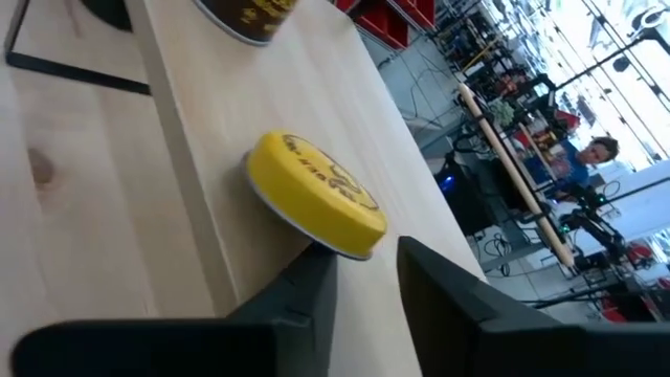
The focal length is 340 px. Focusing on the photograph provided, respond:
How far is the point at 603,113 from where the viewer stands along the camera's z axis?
292.7cm

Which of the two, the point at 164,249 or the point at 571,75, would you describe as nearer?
the point at 164,249

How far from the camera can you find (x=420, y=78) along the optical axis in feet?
12.686

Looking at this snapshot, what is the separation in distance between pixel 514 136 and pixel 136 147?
10.101 feet

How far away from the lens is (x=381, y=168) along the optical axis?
16.7 centimetres

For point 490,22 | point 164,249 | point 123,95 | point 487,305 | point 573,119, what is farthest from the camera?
point 490,22

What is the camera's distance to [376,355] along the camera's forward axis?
0.102 meters

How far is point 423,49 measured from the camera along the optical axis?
4156 millimetres

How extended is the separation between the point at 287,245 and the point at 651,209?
11.828 ft

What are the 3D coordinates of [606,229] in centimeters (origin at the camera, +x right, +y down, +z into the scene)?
(216.8, 31.1, 269.4)

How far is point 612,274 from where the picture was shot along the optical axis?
2719 mm

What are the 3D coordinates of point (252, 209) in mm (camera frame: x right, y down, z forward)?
(-27, 6, 107)

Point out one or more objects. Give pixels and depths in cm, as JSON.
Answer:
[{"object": "flat yellow tin", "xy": [313, 204], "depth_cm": 9.2}]

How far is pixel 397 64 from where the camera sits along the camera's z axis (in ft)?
12.025

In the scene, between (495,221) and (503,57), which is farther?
(503,57)

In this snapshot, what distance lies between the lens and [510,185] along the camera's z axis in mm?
2215

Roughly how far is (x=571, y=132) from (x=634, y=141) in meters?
0.453

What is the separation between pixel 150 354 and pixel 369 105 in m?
0.179
